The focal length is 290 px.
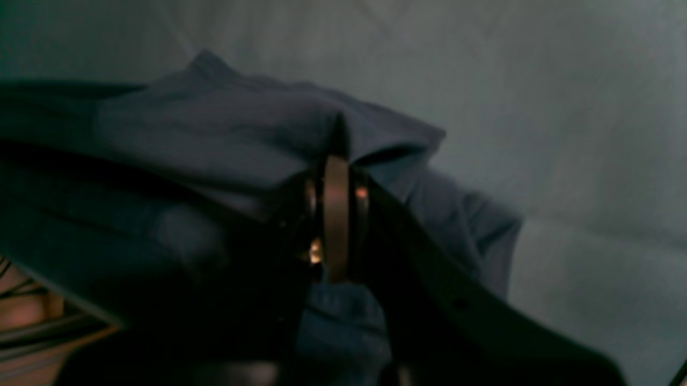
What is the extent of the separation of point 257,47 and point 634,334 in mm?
298

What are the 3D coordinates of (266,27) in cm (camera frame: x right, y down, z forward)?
(-5.8, -12.5, 22.1)

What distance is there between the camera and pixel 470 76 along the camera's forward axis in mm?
186

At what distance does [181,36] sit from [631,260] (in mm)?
345

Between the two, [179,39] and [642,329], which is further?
[179,39]

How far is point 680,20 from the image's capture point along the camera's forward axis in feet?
0.526

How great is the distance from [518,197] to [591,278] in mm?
57

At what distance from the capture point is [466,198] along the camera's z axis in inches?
6.66

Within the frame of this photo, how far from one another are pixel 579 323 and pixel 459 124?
13.0 centimetres

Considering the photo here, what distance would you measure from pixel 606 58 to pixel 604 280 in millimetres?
127

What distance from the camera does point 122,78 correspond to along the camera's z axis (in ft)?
0.824

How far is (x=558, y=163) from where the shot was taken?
0.170 m

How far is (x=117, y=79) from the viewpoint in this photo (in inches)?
9.93

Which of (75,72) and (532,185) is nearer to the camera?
(532,185)

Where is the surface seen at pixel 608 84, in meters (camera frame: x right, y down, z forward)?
(0.153, -0.063, 0.168)

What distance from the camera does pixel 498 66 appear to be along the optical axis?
18.3 cm

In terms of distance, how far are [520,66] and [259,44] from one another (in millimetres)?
181

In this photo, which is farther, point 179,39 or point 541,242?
point 179,39

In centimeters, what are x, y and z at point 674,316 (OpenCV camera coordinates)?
(17.7, 6.6, 15.3)

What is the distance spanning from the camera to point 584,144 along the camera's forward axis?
0.169m

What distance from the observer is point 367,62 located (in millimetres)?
201
